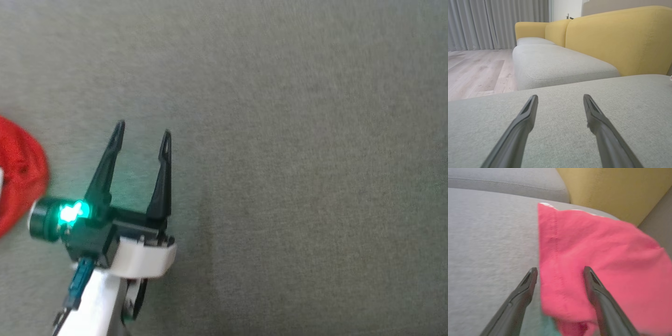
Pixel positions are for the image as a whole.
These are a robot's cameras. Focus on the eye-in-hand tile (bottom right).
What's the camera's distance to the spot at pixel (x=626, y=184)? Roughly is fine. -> Around 15 inches.
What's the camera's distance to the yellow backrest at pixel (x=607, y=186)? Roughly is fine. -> Around 15 inches.
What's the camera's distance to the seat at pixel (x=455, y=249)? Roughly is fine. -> Around 4 inches.
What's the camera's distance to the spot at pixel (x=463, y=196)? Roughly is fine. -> Around 8 inches.
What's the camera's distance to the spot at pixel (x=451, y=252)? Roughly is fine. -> Around 4 inches.
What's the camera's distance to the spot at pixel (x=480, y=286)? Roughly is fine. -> Around 4 inches.
